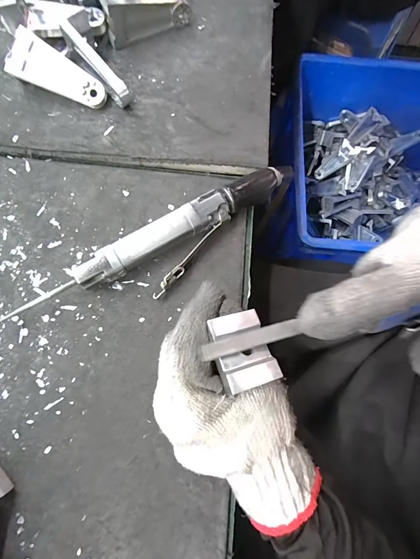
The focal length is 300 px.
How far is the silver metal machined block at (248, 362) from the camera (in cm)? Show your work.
Edge pixels: (228, 314), (255, 388)
True span: about 4.6 cm
Span in the image = sqrt((255 - 228)^2 + (388 - 314)^2) = 79 px
Distance = focal length * true span / span in the image = 300 * 4.6 / 79 = 17.5 cm
